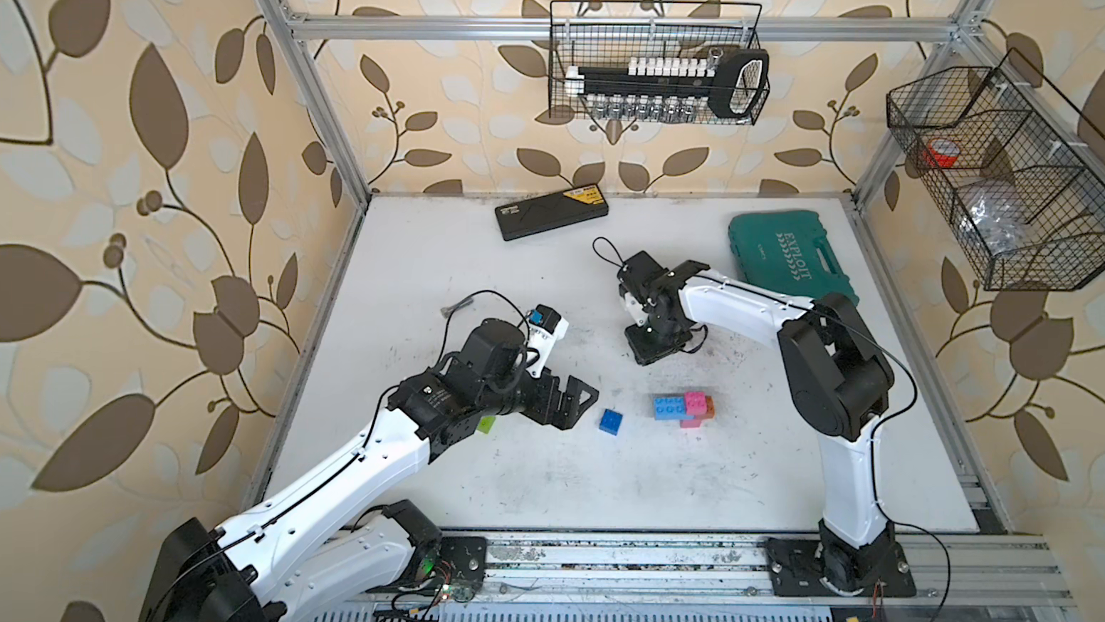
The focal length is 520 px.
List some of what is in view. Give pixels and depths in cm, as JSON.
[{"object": "dark blue lego brick", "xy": [611, 420], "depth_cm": 88.0}, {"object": "black yellow tool case", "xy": [535, 214], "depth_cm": 117.0}, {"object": "aluminium base rail", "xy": [510, 567], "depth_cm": 76.8}, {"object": "green plastic tool case", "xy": [792, 251], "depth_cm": 105.8}]
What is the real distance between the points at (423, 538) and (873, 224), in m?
1.151
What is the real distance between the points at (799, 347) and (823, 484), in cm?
22.6
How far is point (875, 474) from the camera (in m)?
0.591
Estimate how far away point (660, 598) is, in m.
0.732
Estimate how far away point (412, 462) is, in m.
0.529
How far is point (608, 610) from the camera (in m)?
0.725
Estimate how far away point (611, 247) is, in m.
0.827
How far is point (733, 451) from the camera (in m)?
0.864
